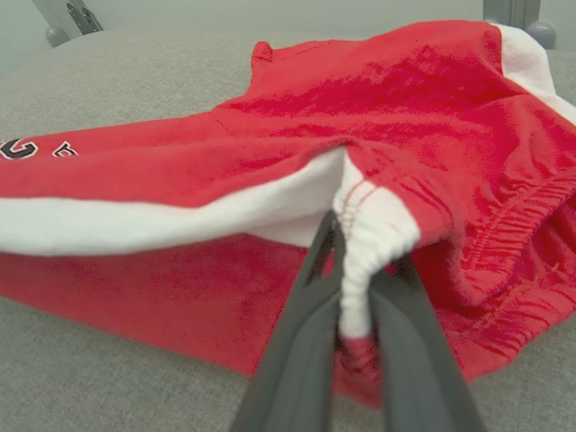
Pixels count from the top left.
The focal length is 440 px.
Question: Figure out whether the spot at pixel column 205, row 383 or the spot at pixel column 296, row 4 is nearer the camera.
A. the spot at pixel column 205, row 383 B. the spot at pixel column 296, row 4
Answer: A. the spot at pixel column 205, row 383

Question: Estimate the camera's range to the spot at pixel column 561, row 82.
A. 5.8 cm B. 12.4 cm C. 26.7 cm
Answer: C. 26.7 cm

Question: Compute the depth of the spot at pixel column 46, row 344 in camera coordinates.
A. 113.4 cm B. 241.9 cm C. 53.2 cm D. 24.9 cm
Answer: D. 24.9 cm

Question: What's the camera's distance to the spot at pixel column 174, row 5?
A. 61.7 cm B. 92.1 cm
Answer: B. 92.1 cm

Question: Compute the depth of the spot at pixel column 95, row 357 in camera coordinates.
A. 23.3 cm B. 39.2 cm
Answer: A. 23.3 cm

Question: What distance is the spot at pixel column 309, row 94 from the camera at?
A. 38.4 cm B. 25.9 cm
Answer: B. 25.9 cm

